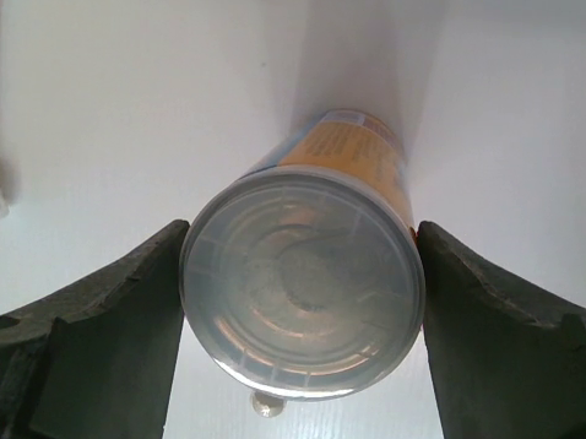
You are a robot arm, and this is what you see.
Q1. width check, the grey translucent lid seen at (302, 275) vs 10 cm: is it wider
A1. no

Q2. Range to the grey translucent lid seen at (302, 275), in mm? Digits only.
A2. 122

